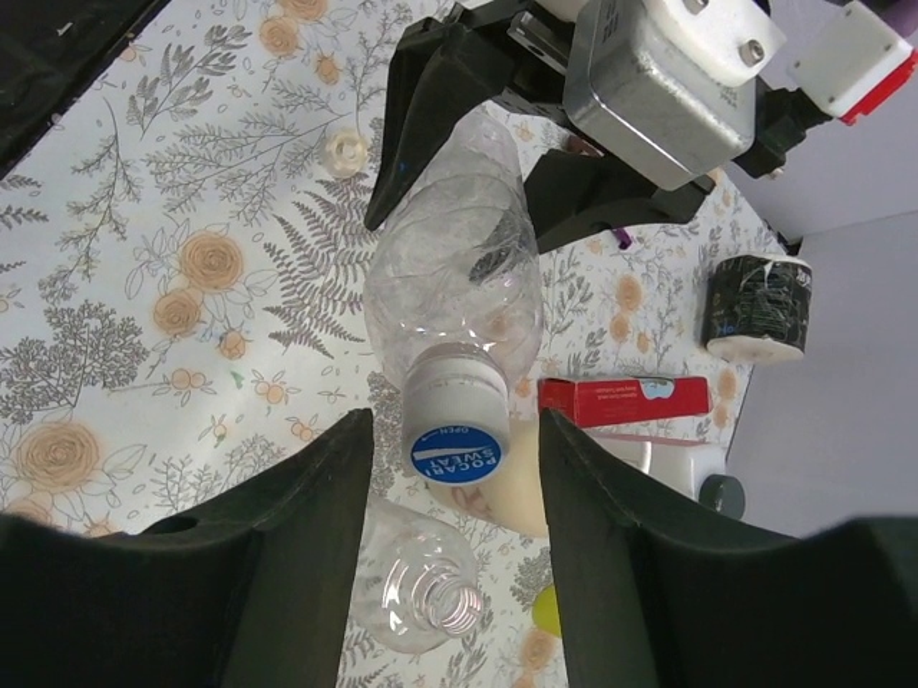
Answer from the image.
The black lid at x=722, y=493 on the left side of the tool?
Nope
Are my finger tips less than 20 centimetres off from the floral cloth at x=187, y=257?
Nope
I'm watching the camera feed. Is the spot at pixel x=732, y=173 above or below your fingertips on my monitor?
The spot at pixel x=732, y=173 appears above the fingertips in the photo.
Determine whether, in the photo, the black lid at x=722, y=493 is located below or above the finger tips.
In the photo, the black lid at x=722, y=493 is below the finger tips.
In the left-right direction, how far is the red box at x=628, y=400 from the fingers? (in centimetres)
For the red box at x=628, y=400: 15.6 centimetres to the right.
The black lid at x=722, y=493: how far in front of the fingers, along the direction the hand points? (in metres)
That'd be 0.086 metres.
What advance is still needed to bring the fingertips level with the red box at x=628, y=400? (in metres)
0.217 metres forward.
